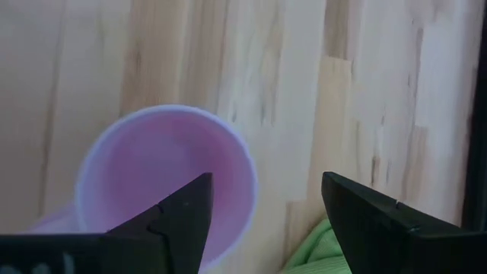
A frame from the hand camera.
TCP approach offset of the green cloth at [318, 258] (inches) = 3
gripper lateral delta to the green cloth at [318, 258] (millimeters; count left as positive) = -56
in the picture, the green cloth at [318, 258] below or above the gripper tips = below
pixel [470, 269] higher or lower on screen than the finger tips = lower
